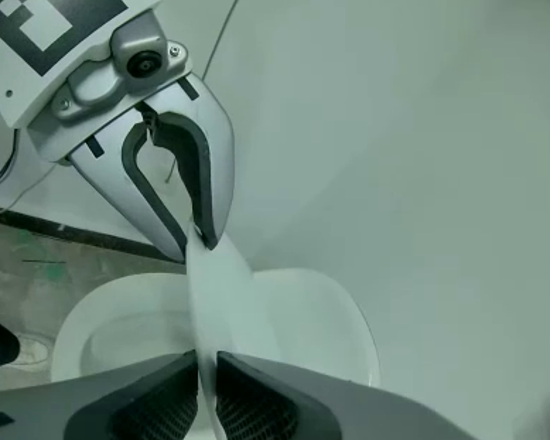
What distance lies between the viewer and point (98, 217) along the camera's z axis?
57.9cm

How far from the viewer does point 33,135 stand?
0.222 feet

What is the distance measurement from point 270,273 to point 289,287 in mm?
57

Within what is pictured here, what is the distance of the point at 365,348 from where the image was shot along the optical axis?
1.309 ft

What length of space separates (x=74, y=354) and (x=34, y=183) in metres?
0.571

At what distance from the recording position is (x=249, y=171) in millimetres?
732

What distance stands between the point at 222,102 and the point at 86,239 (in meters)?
0.686

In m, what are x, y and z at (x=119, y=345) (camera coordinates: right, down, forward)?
(-0.273, 0.230, 0.276)

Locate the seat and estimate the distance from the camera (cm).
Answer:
(88, 333), 20.3 cm

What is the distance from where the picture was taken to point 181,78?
110 mm

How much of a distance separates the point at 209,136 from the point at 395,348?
0.770 m

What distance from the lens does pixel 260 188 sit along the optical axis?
80.7cm

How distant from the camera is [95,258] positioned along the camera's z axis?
0.608 m

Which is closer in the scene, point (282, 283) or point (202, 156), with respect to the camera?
point (202, 156)

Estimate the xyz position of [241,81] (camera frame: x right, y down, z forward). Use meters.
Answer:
(-0.068, -0.357, 0.511)

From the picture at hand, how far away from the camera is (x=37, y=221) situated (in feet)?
1.460

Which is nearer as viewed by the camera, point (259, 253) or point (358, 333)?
point (358, 333)
